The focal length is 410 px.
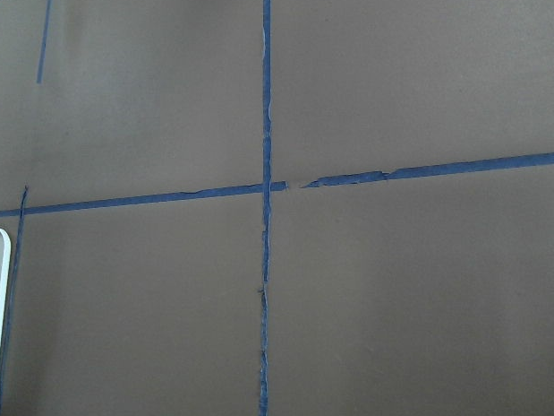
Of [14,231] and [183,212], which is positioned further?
[14,231]

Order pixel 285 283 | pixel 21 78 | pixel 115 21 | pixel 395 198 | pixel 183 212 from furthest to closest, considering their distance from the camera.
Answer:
pixel 21 78
pixel 115 21
pixel 183 212
pixel 285 283
pixel 395 198

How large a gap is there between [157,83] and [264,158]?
19.9 cm

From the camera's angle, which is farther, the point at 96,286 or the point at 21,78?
the point at 21,78

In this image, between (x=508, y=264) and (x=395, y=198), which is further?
(x=395, y=198)

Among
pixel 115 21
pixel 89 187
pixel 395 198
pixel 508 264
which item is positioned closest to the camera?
pixel 508 264

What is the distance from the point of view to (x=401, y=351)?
373 millimetres

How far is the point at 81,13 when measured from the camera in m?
0.639

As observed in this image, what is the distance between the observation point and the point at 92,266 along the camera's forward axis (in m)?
0.537

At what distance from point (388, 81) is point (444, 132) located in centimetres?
7.9

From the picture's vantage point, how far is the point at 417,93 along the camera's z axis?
16.11 inches

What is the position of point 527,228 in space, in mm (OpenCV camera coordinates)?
(213, 17, 351)

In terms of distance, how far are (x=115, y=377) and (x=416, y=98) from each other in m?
0.461

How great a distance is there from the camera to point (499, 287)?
1.154 feet

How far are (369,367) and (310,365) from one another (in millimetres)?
57

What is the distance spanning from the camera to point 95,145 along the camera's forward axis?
1.887 ft

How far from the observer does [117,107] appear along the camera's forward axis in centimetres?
57.1

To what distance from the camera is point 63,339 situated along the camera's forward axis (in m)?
0.534

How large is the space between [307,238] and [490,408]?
0.705 ft

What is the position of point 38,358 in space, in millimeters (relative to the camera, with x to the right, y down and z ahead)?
(-315, 199, 546)

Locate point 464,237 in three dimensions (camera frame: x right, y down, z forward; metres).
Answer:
(0.167, 0.026, 0.370)

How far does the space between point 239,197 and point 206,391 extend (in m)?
0.211

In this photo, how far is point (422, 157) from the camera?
1.300 ft
